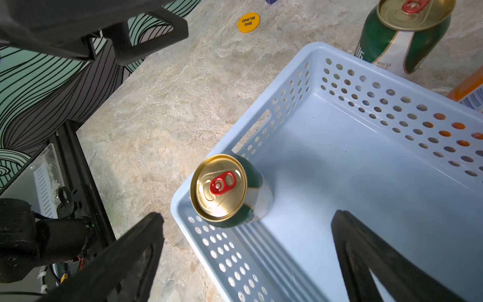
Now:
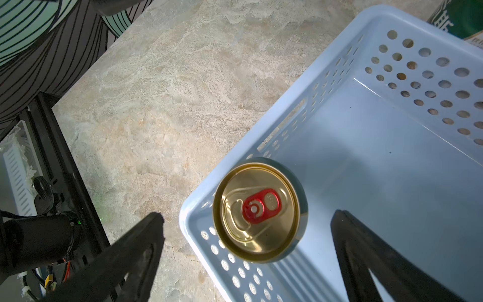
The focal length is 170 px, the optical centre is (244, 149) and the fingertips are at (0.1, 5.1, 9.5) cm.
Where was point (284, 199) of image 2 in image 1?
[238, 177]
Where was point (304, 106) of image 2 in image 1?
[269, 116]
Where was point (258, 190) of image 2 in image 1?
[221, 173]
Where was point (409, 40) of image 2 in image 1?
[339, 65]
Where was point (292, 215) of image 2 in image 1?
[244, 188]
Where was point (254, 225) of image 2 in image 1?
[217, 197]
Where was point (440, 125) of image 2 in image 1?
[380, 126]
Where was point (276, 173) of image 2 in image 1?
[234, 160]
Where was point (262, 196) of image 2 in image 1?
[223, 176]
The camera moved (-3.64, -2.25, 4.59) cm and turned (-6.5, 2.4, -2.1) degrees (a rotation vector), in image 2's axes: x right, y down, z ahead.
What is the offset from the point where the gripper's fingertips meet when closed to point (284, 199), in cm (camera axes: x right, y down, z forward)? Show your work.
In image 1: (238, 177)
Lens distortion: small
With the camera's turn undone = (238, 177) rotated by (6.5, -2.4, 2.1) degrees = (230, 157)
Disparity in x = 230 − 284 = -54 px
Pixels from centre = 230 − 244 = -14 px
Depth = (focal length × move right − pixels from centre × move ahead) ÷ disparity = (170 × (-3.64) − (-14) × 4.59) ÷ (-54) = (-618.8 − (-64.26)) ÷ (-54) = -554.54 ÷ (-54) = 10.3 cm
Right of the camera ≈ 2.5 cm
Down from the camera ≈ 2.8 cm
Offset = (right, down, depth) − fingertips = (2.5, 2.8, 10.3) − (0.1, 5.1, 9.5) = (2.4, -2.3, 0.8) cm
Between the fingers? no
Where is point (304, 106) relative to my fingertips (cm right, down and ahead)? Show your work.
In image 1: (269, 116)
Lens distortion: small
With the camera's turn undone = (269, 116) rotated by (6.5, -2.4, 2.1) degrees = (264, 97)
Disparity in x = 264 − 304 = -40 px
Pixels from centre = 264 − 244 = 20 px
Depth = (focal length × move right − pixels from centre × move ahead) ÷ disparity = (170 × (-3.64) − 20 × 4.59) ÷ (-40) = (-618.8 − 91.8) ÷ (-40) = -710.6 ÷ (-40) = 17.8 cm
Right of the camera ≈ 6.2 cm
Down from the camera ≈ -4.2 cm
Offset = (right, down, depth) − fingertips = (6.2, -4.2, 17.8) − (0.1, 5.1, 9.5) = (6.1, -9.3, 8.3) cm
Between the fingers? no
